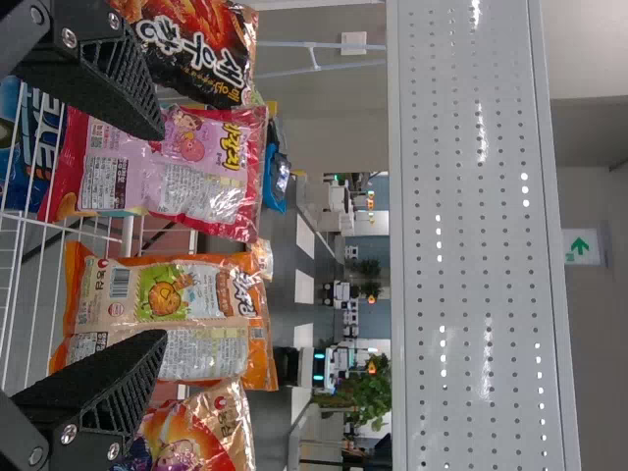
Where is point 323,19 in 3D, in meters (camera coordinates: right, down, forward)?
(0.024, -1.047, 1.874)

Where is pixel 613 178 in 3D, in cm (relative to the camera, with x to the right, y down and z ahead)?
(164.2, -30.8, 213.0)

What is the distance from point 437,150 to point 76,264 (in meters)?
0.427

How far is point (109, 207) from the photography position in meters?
0.385

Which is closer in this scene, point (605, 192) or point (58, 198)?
point (58, 198)

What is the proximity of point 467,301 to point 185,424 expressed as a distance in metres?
0.326

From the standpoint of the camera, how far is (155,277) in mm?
413

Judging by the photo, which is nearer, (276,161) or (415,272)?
(415,272)

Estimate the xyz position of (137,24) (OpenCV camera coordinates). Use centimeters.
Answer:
(-19.9, -23.1, 42.2)

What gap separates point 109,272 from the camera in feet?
1.301

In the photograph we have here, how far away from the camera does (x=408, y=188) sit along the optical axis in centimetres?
46.6

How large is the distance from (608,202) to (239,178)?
238.5cm

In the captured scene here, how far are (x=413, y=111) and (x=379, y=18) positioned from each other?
1585mm

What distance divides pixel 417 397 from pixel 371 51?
1672mm

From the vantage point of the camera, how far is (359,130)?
6.259ft

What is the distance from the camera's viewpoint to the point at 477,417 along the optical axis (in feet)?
1.338

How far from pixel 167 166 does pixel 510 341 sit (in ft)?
1.372

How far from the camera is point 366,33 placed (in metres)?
1.799

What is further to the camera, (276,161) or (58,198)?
(276,161)

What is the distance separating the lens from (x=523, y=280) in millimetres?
433

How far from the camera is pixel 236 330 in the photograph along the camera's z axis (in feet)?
1.431
